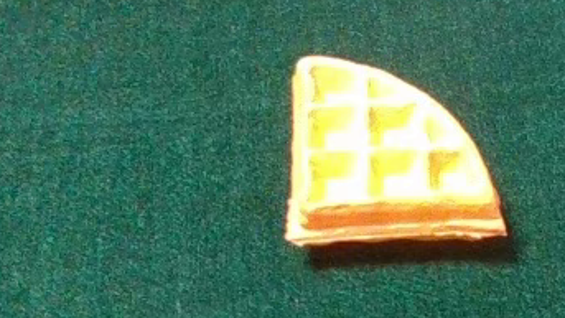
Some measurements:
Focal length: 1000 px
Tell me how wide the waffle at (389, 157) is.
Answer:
about 7.6 centimeters
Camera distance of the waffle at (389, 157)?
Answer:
about 39.6 centimeters
